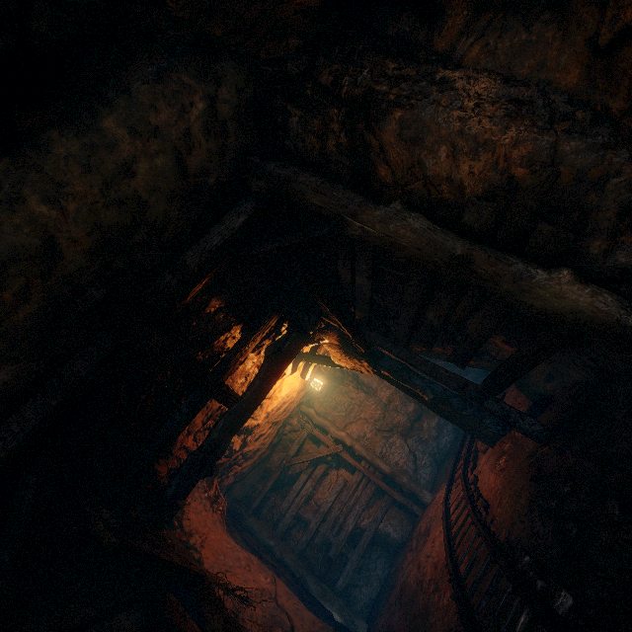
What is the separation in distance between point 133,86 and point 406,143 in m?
2.48

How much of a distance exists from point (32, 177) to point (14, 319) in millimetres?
1133

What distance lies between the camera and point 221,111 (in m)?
3.08

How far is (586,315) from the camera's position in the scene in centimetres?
218

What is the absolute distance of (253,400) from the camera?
506 centimetres

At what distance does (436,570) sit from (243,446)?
4623mm

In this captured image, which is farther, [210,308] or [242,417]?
[242,417]

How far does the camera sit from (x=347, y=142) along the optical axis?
3.20 m

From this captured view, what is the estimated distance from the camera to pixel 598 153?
213 centimetres

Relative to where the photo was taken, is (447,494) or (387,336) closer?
(387,336)

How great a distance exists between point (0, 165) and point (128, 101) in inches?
44.1

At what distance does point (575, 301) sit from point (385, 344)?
297cm

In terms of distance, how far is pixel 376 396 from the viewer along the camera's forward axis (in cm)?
1081

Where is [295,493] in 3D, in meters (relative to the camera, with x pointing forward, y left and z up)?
(9.42, 0.60, -5.29)

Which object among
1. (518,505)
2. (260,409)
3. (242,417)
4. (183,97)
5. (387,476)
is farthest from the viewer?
(387,476)

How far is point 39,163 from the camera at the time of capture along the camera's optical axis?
2500 millimetres

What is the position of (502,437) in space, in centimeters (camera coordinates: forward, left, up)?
(564, -332, -218)

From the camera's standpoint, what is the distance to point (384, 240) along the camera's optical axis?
2838mm

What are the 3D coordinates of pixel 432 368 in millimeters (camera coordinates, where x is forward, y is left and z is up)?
(4742, -1741, -793)

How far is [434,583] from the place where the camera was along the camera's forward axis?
5.20 m

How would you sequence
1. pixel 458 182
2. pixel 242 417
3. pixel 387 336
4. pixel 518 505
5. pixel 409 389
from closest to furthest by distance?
1. pixel 458 182
2. pixel 518 505
3. pixel 242 417
4. pixel 387 336
5. pixel 409 389

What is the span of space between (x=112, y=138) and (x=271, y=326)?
3233 mm

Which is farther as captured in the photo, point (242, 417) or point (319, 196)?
point (242, 417)
